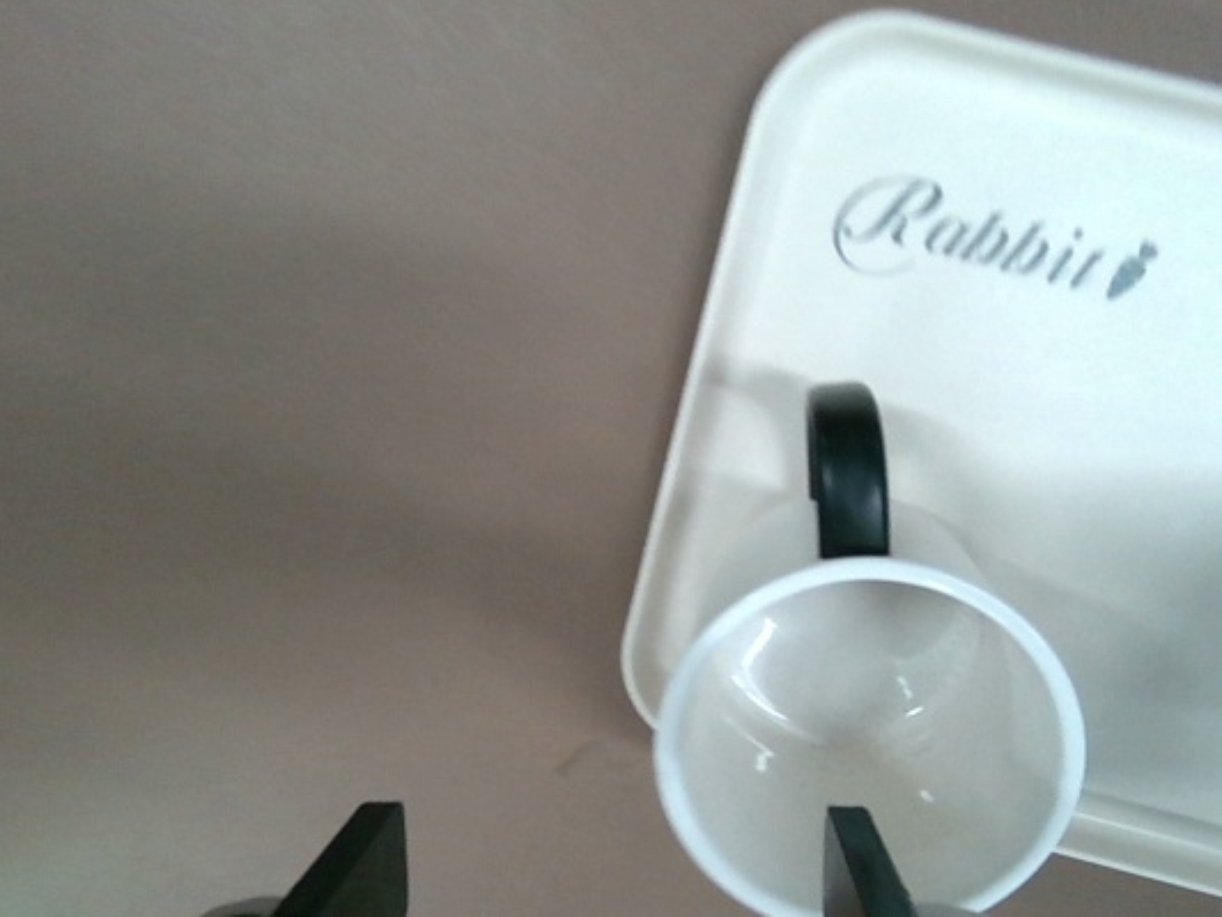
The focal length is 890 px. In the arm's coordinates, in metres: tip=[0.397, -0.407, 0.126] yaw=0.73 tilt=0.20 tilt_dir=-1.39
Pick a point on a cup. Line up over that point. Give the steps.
Cup: at (869, 743)
Spot straight below the gripper: (676, 630)
Error right in the picture ≈ 0.061 m
Error up in the picture ≈ -0.035 m
Picture right, in the arm's axes = (cos(yaw), sin(yaw)) = (cos(0.73), sin(0.73)) = (0.745, 0.667)
Picture up, in the arm's axes = (-sin(yaw), cos(yaw)) = (-0.667, 0.745)
Move = error right * picture right + error up * picture up = 0.061 * (0.745, 0.667) + (-0.035) * (-0.667, 0.745) = (0.069, 0.015) m
Goal = tip + move = (0.397, -0.407) + (0.069, 0.015) = (0.466, -0.392) m
Length of the move = sqrt(0.069^2 + 0.015^2) = 0.071 m
Lined up to begin with (within 0.02 m)? 0.071 >= 0.02, so no
